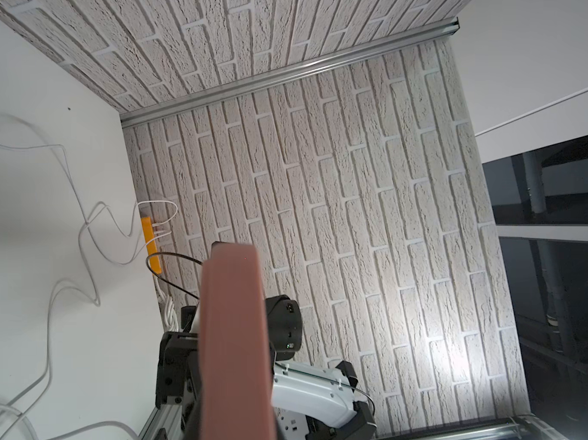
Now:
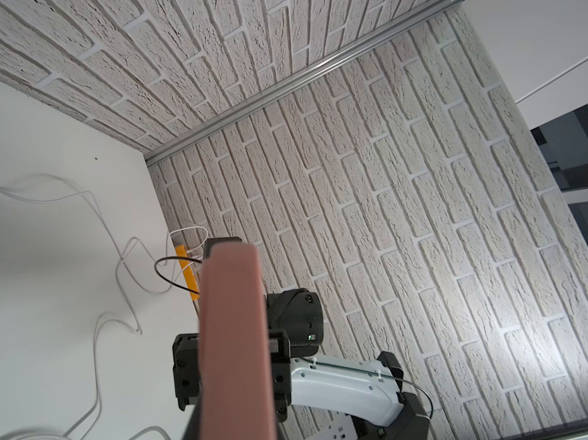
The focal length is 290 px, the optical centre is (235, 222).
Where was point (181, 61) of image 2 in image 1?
[179, 24]
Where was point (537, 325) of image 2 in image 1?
[456, 338]
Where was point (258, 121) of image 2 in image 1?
[245, 105]
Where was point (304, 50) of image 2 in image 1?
[303, 44]
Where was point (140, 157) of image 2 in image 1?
[115, 116]
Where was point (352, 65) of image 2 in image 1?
[344, 71]
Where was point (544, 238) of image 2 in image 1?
[476, 265]
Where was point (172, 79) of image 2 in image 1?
[166, 41]
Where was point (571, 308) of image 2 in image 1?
[484, 327]
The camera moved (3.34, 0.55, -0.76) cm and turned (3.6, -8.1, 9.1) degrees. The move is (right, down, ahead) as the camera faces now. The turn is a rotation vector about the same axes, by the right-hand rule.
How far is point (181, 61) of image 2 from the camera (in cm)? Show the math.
In image 1: (179, 24)
Lens distortion: small, but non-square pixels can throw off triangulation
Depth by eye ≈ 57.0 cm
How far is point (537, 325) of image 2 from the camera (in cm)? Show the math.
In image 1: (456, 338)
Lens distortion: small, but non-square pixels can throw off triangulation
Depth by eye ≈ 66.8 cm
